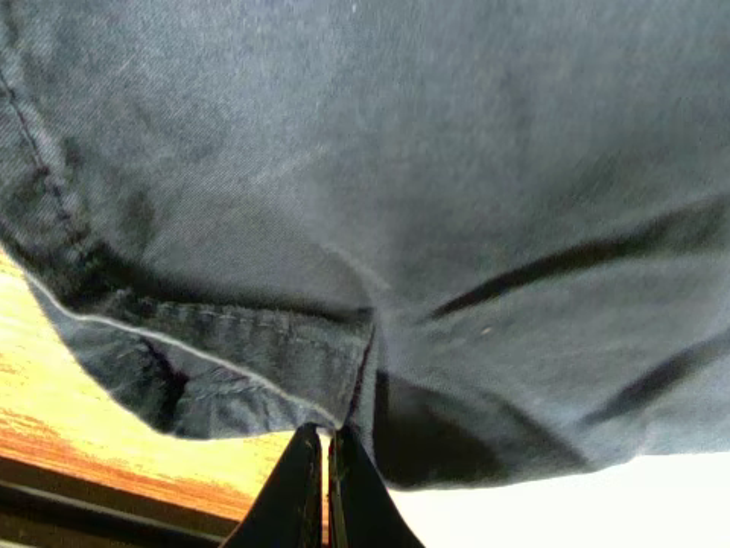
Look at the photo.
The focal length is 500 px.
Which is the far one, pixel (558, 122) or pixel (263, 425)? pixel (263, 425)
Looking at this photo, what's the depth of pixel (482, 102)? 8.0 cm
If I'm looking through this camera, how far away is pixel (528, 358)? 10.7 cm
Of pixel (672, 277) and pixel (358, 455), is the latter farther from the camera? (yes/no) no
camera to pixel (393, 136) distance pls 8.1 cm
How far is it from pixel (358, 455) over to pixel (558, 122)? 6.3 cm
